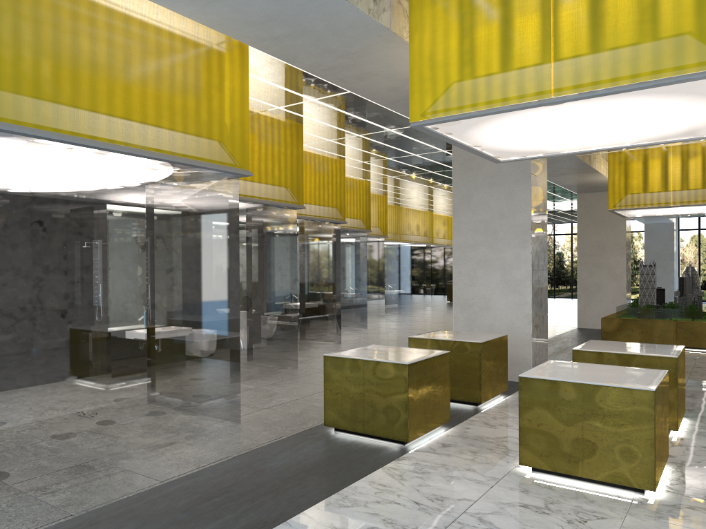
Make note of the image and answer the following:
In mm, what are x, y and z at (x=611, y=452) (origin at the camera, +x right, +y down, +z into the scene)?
(2661, 2019, 7118)

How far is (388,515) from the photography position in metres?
5.96

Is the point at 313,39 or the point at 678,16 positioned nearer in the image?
the point at 678,16

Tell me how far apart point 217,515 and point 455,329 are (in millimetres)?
9394

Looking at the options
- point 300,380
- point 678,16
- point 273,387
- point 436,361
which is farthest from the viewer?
point 300,380

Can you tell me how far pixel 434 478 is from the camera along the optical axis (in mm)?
7141

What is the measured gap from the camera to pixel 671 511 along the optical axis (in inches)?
263

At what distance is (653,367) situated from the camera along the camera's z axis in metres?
9.70

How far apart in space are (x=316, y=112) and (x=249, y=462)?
28.0 feet

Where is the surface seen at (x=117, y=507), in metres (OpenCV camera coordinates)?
(-2.34, 2.46, 5.53)

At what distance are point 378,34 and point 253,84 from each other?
396cm

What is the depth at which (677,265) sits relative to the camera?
47641mm

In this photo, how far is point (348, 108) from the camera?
13266 millimetres

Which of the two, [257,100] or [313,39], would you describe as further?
[257,100]

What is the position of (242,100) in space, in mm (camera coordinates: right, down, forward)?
(-1668, -2517, 8933)

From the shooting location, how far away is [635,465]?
701 cm

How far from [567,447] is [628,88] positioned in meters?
3.83

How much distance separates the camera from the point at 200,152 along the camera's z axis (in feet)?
26.5

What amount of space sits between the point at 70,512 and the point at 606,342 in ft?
29.8

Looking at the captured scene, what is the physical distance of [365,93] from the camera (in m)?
10.3

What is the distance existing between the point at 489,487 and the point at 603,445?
1283 millimetres

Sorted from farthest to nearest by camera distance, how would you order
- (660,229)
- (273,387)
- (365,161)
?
(660,229), (365,161), (273,387)

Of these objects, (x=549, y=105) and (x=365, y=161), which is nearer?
(x=549, y=105)
